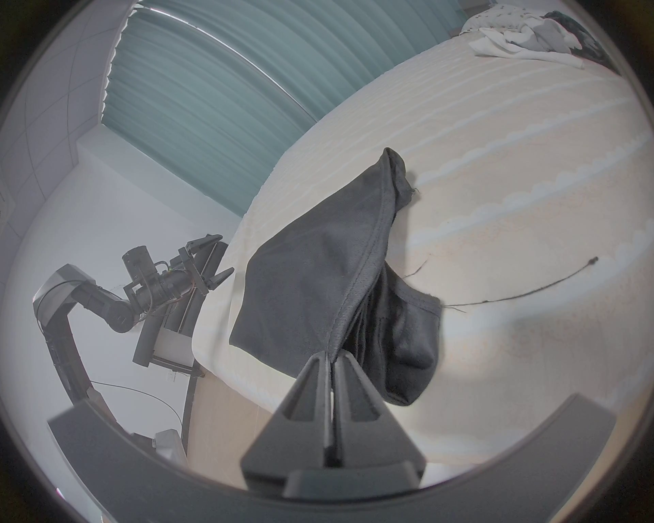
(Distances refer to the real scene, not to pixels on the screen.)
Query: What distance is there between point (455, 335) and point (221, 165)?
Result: Around 228.9 centimeters.
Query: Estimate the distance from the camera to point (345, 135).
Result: Around 43.1 centimeters.
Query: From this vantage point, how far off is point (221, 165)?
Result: Around 163.5 centimeters.
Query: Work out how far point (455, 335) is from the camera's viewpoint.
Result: Around 9.0 centimeters.
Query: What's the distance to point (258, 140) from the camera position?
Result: Around 142.3 centimeters.
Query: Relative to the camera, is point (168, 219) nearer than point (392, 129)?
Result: Nope.
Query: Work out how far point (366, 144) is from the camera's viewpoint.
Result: Around 31.0 centimeters.
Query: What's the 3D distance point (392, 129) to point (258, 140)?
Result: Around 166.9 centimeters.
